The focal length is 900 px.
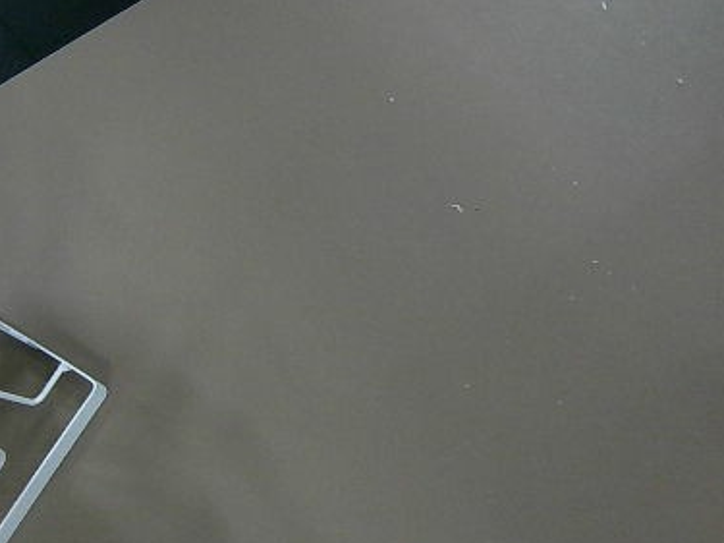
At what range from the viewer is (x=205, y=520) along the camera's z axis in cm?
48.2

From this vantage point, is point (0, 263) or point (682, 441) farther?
point (0, 263)

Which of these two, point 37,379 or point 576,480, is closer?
point 576,480

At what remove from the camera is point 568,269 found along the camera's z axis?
1.625 feet

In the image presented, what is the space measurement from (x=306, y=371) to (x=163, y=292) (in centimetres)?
10.2

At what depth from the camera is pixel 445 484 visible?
0.47 m

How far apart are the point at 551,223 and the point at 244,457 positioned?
0.21m

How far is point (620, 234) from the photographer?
497mm

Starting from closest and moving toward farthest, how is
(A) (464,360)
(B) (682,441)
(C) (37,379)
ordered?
(B) (682,441)
(A) (464,360)
(C) (37,379)

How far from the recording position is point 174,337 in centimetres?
52.3

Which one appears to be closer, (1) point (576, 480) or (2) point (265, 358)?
(1) point (576, 480)

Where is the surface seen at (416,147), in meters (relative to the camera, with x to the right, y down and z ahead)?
(0.033, -0.075, 0.540)

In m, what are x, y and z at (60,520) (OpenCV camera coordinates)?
(-0.161, 0.134, 0.496)

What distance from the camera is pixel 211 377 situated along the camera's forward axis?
0.51 m

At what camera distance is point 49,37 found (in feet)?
2.18

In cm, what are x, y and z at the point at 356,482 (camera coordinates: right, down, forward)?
(-0.3, 11.0, 47.4)

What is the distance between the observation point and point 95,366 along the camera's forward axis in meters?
0.53

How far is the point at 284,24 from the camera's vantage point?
592 millimetres

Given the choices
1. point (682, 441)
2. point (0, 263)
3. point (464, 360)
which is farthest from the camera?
point (0, 263)

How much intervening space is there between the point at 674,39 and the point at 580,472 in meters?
0.27

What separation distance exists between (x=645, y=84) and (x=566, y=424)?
0.694 feet

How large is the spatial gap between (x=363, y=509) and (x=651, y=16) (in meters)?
0.34

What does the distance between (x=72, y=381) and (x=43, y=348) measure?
2.5cm
